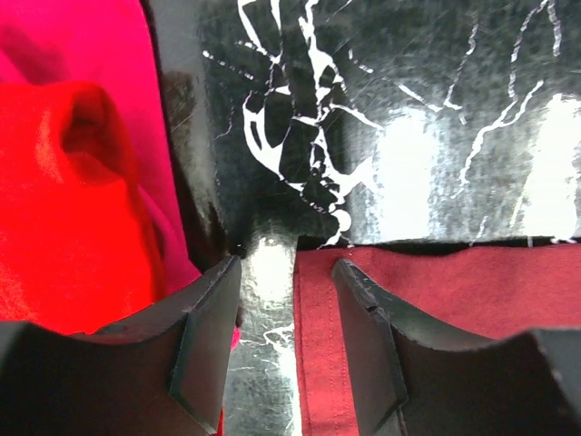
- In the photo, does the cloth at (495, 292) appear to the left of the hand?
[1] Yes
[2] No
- 2
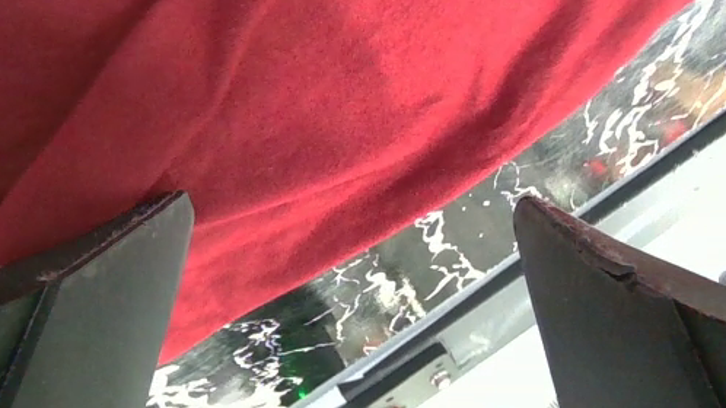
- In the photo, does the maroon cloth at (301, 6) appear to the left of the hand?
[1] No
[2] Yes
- 2
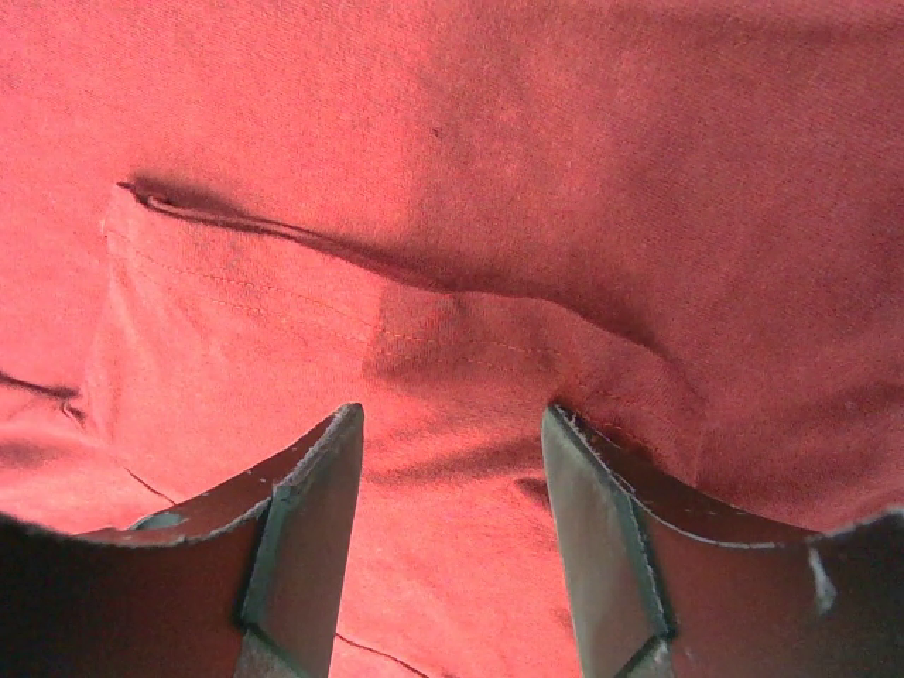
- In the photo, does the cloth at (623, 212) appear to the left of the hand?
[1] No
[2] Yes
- 1
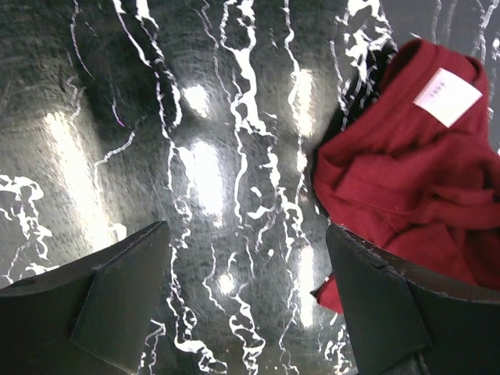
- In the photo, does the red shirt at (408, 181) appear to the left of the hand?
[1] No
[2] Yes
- 1
